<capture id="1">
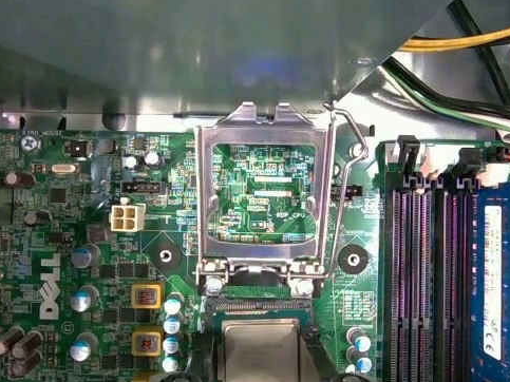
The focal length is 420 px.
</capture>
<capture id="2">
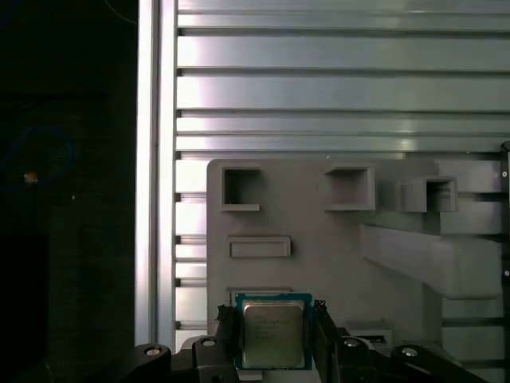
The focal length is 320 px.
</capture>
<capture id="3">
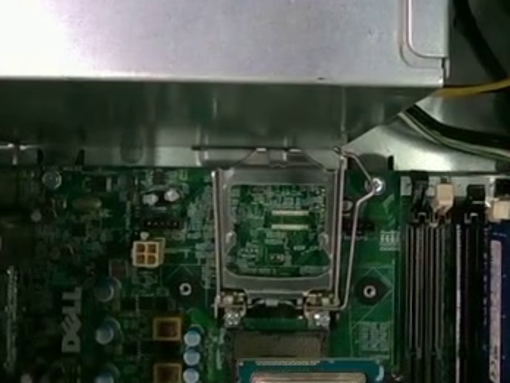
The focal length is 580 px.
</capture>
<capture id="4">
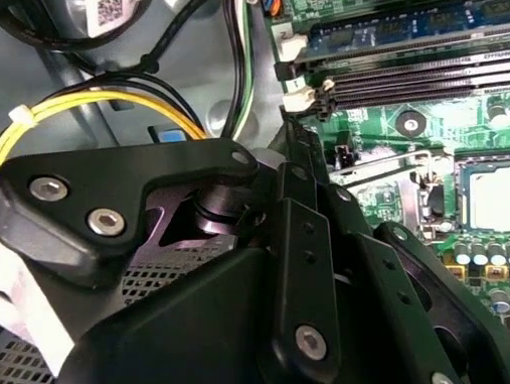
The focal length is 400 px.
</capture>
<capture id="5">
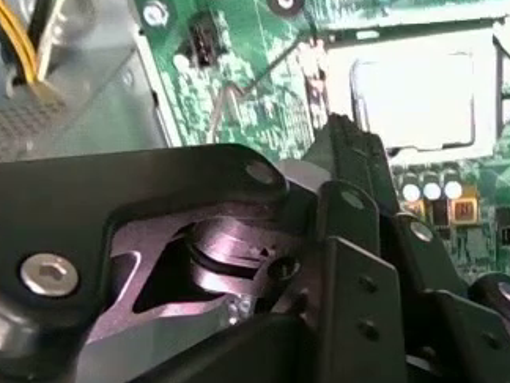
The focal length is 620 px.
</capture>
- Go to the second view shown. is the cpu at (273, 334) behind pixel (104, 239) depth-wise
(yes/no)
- no
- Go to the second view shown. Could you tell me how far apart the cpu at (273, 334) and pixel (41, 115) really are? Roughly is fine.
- approx. 133 cm
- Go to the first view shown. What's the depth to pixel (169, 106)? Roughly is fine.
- approx. 16 cm
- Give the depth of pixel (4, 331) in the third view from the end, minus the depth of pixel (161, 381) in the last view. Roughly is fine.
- 17 cm
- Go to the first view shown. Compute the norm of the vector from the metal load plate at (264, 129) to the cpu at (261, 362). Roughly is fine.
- approx. 9 cm
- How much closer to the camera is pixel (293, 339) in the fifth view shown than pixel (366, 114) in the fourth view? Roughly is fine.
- 8 cm
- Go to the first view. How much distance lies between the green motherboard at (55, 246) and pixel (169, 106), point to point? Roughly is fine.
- approx. 7 cm
